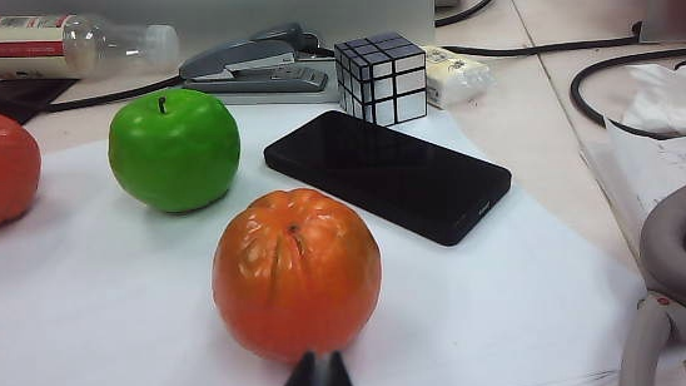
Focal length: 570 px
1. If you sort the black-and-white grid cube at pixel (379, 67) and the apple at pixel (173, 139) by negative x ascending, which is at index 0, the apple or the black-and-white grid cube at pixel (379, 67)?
The black-and-white grid cube
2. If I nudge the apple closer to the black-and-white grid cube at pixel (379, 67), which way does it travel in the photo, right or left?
Right
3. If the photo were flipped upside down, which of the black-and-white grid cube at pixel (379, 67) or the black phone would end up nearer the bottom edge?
The black-and-white grid cube
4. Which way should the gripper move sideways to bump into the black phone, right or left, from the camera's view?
Right
